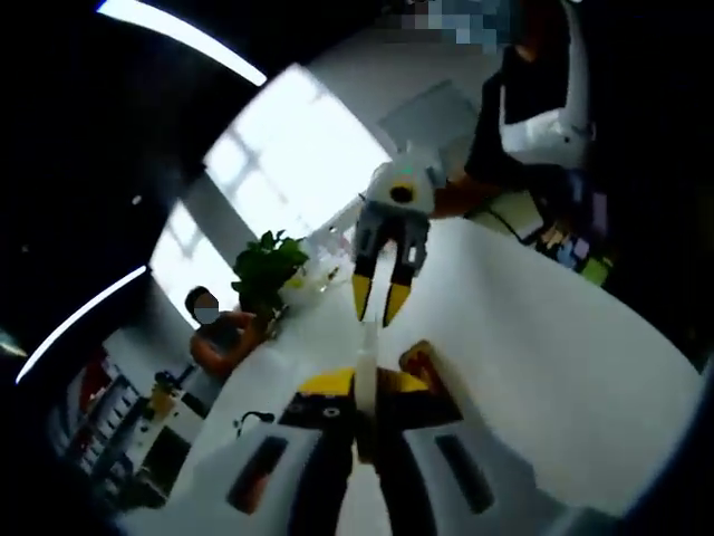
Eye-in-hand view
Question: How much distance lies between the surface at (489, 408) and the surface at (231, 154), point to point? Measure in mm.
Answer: 3236

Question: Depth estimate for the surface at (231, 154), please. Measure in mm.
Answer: 2369

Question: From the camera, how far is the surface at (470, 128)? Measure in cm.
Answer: 225.0

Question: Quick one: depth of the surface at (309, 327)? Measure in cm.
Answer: 72.4

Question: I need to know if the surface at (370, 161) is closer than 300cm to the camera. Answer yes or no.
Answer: Yes

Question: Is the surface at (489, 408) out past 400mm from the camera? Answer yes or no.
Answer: No

